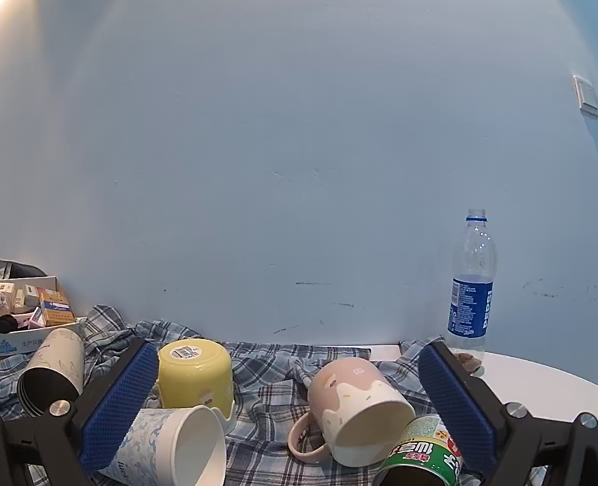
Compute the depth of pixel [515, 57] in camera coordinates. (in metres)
0.443m
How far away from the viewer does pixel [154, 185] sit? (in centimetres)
49.9cm
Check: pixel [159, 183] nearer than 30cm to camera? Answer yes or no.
No
